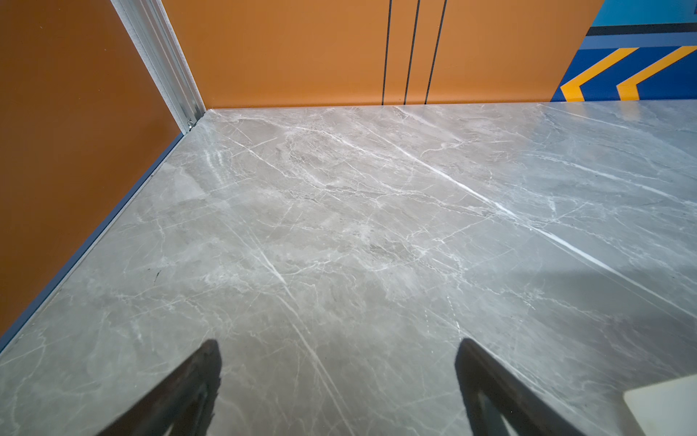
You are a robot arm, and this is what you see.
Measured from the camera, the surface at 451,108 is 0.384 m away.
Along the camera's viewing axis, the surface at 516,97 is 0.411 m out.
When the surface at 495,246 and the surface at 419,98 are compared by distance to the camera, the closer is the surface at 495,246.
